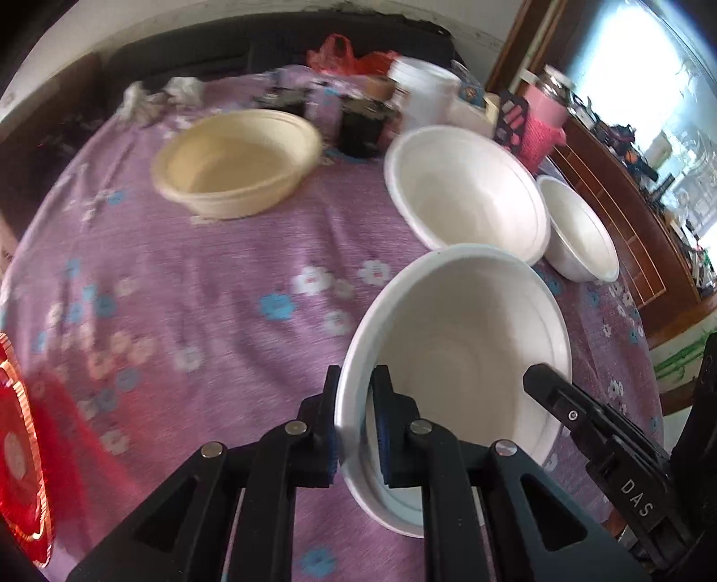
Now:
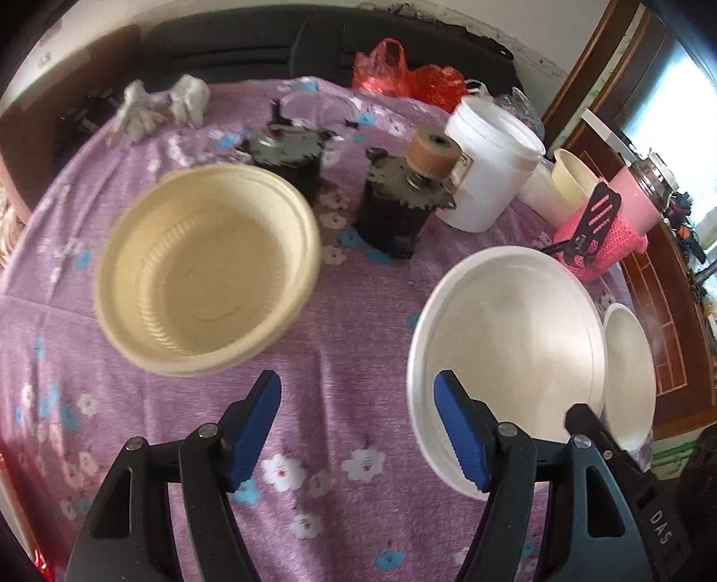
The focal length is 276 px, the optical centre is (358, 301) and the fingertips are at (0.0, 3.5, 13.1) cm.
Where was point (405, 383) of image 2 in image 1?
[391, 219]
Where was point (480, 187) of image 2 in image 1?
[418, 110]
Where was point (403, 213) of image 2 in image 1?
[366, 128]
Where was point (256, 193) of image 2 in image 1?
[266, 124]
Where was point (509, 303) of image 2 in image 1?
[452, 166]
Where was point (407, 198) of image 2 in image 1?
[367, 113]
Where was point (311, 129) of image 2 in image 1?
[295, 89]
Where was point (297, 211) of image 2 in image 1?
[298, 126]
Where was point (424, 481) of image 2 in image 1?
[423, 283]
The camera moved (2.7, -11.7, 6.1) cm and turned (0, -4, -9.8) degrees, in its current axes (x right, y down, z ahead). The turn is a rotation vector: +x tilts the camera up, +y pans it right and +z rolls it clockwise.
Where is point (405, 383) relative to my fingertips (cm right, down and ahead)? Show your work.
Match in image 1: (391, 219)
Lens distortion: small
Corrected for the turn = (391, 219) rotated by (0, 4, 9.8) degrees = (424, 227)
Disparity in y = 227 - 383 = -156 px
Pixels from centre = 227 - 301 = -74 px
Depth = (focal length * move down - pixels from centre * move ahead) / disparity = (276 * (-11.7) - (-74) * 6.1) / (-156) = (-3229.2 - (-451.4)) / (-156) = -2777.8 / (-156) = 17.8 cm
Right of the camera ≈ 3.2 cm
Down from the camera ≈ 5.5 cm
Offset = (right, down, depth) - fingertips = (3.2, 5.5, 17.8) - (0.0, 3.5, 13.1) = (3.2, 2.0, 4.7) cm
Between the fingers? no
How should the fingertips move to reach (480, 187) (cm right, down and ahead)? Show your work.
Match in image 1: (418, 110)
Lens distortion: too large to triangulate
Depth ≈ 19.4 cm
Right of the camera ≈ 9.9 cm
Down from the camera ≈ -9.2 cm
Offset = (right, down, depth) - fingertips = (9.9, -9.2, 19.4) - (0.0, 3.5, 13.1) = (9.9, -12.7, 6.3) cm
Between the fingers? no
